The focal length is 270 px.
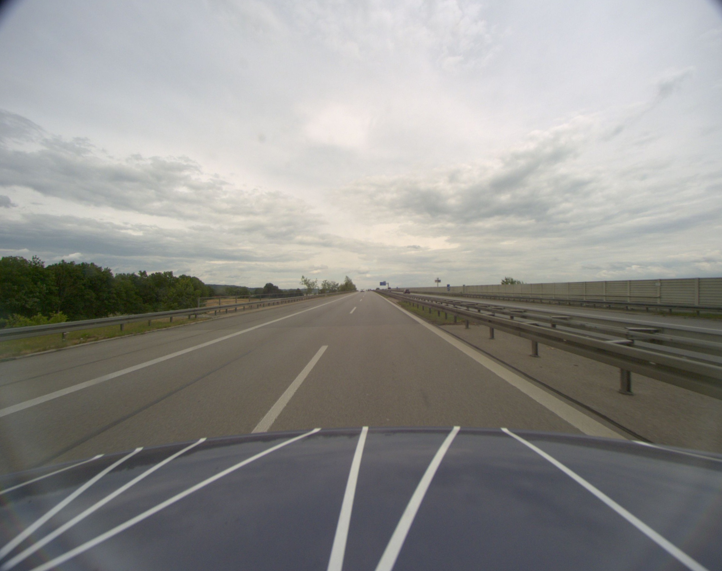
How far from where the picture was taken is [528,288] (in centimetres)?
3208

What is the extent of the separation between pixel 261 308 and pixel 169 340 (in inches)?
580

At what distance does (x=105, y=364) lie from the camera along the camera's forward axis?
6.79 m

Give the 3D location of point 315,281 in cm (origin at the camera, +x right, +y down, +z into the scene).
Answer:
(-1116, -93, 6762)

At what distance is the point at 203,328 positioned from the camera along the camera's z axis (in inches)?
511

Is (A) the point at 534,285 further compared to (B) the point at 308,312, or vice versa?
(A) the point at 534,285

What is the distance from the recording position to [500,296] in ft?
119

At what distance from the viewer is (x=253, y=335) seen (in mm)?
10493

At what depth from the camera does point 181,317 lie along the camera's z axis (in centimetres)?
1364

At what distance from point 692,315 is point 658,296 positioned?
2.68 meters

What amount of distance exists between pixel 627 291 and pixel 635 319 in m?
6.38

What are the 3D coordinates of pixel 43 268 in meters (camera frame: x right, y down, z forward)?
(-75.90, -4.01, 66.12)

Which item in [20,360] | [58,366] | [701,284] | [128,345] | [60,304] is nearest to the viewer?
[58,366]

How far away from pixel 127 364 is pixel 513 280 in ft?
163

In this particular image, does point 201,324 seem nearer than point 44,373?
No

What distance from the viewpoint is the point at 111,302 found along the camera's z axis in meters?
78.0

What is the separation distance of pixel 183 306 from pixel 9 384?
20.4 m

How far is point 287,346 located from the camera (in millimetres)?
8019

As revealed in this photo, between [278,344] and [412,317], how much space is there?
8250 millimetres

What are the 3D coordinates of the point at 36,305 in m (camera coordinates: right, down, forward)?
(-72.22, 4.61, 61.45)

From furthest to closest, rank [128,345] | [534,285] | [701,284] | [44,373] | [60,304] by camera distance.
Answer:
[60,304], [534,285], [701,284], [128,345], [44,373]

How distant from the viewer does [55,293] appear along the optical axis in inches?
2621

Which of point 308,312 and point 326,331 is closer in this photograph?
point 326,331
